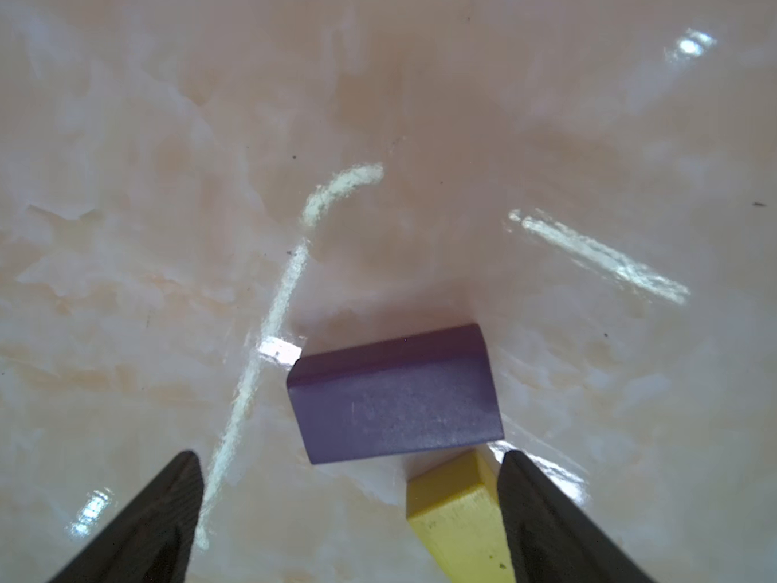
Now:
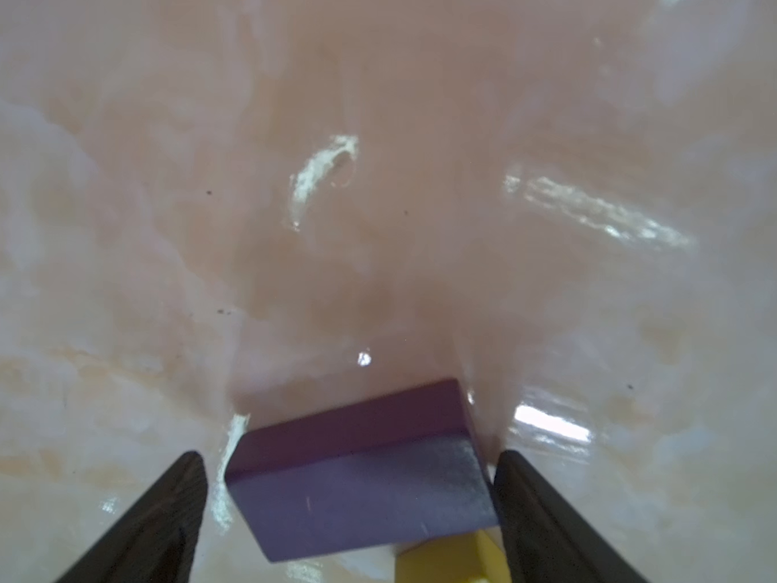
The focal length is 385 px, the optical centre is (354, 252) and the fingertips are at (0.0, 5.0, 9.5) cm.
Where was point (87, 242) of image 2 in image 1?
[193, 190]
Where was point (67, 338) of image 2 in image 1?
[161, 268]
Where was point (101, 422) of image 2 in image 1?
[175, 343]
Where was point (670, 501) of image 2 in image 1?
[637, 435]
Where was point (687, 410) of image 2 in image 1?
[650, 359]
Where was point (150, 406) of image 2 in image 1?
[218, 331]
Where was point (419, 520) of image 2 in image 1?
[439, 433]
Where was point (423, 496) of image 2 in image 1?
[444, 412]
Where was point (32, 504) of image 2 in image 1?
[101, 417]
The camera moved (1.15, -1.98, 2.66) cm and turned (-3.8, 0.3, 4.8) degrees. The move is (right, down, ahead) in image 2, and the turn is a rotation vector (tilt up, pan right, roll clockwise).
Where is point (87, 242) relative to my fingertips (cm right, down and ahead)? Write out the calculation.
Match in image 1: (193, 190)
Lens distortion: small
With the camera's turn undone = (193, 190) rotated by (3.8, -0.3, -4.8) degrees = (183, 177)
Disparity in x = 183 - 87 = 96 px
Pixels from centre = 183 - 354 = -171 px
Depth = (focal length · move right - pixels from centre · move ahead) / disparity = (385 · 1.15 - (-171) · 2.66) / 96 = (442.75 - (-454.86)) / 96 = 897.61 / 96 = 9.4 cm
Right of the camera = (x - centre x) · depth / focal length = (87 - 354) · 9.4 / 385 = -6.5 cm
Down from the camera = (y - centre y) · depth / focal length = (242 - 252) · 9.4 / 385 = -0.2 cm
Offset = (right, down, depth) - fingertips = (-6.5, -0.2, 9.4) - (0.0, 5.0, 9.5) = (-6.5, -5.2, -0.1) cm
Between the fingers? no
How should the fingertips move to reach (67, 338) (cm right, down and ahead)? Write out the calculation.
Match in image 1: (161, 268)
Lens distortion: small
With the camera's turn undone = (161, 268) rotated by (3.8, -0.3, -4.8) degrees = (160, 259)
Disparity in x = 160 - 67 = 93 px
Pixels from centre = 160 - 354 = -194 px
Depth = (focal length · move right - pixels from centre · move ahead) / disparity = (385 · 1.15 - (-194) · 2.66) / 93 = (442.75 - (-516.04)) / 93 = 958.79 / 93 = 10.3 cm
Right of the camera = (x - centre x) · depth / focal length = (67 - 354) · 10.3 / 385 = -7.7 cm
Down from the camera = (y - centre y) · depth / focal length = (338 - 252) · 10.3 / 385 = 2.3 cm
Offset = (right, down, depth) - fingertips = (-7.7, 2.3, 10.3) - (0.0, 5.0, 9.5) = (-7.7, -2.7, 0.8) cm
Between the fingers? no
